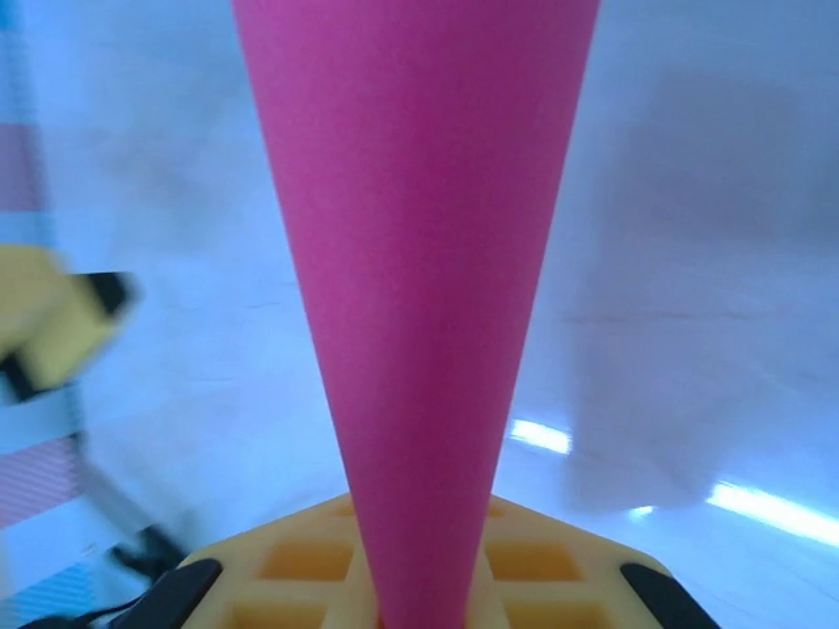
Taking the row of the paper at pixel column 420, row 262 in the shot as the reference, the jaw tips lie below it.
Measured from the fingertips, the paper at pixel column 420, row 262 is 0.062 m away.
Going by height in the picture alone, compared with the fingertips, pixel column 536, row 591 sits lower.
